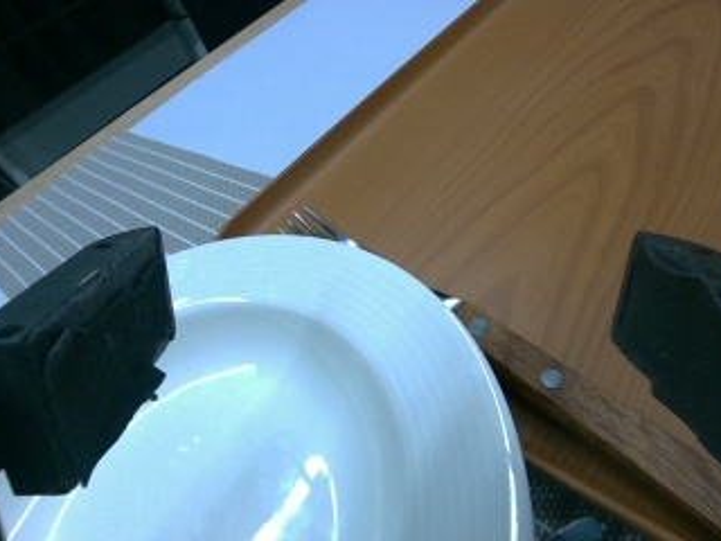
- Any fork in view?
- Yep.
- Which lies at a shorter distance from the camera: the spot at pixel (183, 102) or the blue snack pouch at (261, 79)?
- The camera can't see the blue snack pouch from here.
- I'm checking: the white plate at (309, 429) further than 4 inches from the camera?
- Yep.
